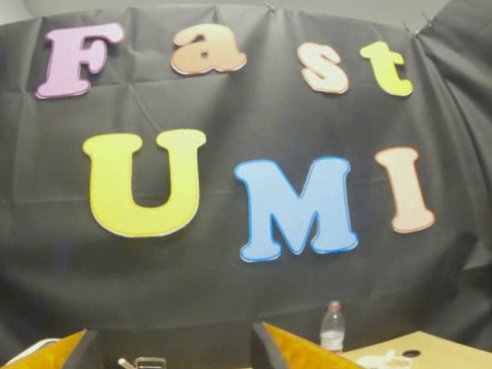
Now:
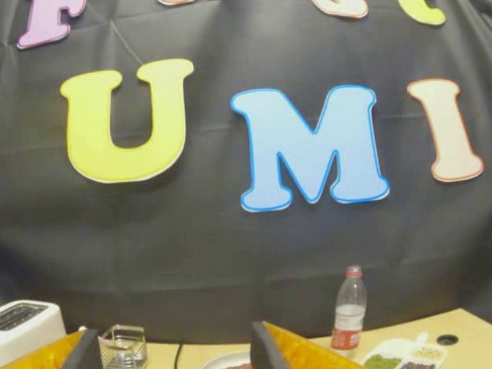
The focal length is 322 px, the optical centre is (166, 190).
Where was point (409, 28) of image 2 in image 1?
[381, 100]
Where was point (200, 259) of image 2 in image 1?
[207, 300]
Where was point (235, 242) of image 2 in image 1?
[234, 286]
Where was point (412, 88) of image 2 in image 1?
[379, 156]
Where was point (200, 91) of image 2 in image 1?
[209, 158]
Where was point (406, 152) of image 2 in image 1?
[372, 210]
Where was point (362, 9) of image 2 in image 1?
[343, 85]
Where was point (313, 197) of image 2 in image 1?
[298, 249]
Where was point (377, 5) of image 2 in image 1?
[356, 79]
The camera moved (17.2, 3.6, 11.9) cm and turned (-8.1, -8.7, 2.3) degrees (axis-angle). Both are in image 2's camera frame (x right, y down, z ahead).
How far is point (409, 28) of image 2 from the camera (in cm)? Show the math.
Same point in image 1: (381, 100)
Lens distortion: too large to triangulate
Depth ≈ 65.0 cm
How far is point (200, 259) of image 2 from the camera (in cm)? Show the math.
Same point in image 1: (207, 300)
Lens distortion: too large to triangulate
Depth ≈ 72.5 cm
